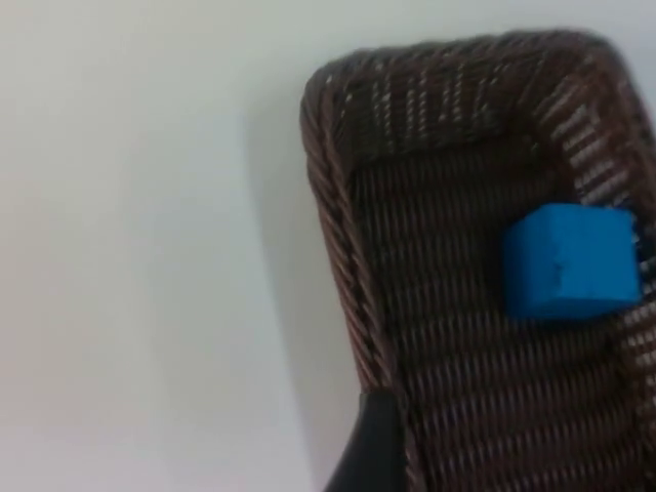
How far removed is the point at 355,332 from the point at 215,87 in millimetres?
188

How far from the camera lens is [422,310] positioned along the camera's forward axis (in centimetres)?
36.2

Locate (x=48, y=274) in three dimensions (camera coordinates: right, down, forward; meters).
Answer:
(-0.154, 0.009, 0.345)

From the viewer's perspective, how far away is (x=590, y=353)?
14.58 inches

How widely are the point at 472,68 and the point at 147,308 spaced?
22.2 centimetres

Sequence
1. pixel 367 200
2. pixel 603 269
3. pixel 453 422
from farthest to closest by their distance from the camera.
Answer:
pixel 367 200 > pixel 603 269 > pixel 453 422

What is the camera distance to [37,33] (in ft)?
1.245

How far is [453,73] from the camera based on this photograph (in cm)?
34.6

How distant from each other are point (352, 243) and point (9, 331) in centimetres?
18.8

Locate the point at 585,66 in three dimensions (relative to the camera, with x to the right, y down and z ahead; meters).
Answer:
(0.143, -0.108, 0.358)

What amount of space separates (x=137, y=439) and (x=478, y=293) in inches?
8.03

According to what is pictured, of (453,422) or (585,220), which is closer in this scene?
(453,422)

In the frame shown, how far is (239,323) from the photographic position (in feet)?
1.159

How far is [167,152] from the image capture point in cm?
37.3

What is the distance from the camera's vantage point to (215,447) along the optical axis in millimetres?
334

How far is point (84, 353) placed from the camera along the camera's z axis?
33.7 centimetres

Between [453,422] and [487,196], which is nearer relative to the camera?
[453,422]

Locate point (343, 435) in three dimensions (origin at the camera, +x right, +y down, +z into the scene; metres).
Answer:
(0.006, 0.097, 0.345)

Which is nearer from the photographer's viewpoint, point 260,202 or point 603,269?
point 603,269

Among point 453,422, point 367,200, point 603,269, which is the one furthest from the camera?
point 367,200

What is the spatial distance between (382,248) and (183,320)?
0.394 feet

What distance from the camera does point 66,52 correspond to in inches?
14.94

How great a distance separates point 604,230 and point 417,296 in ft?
0.342
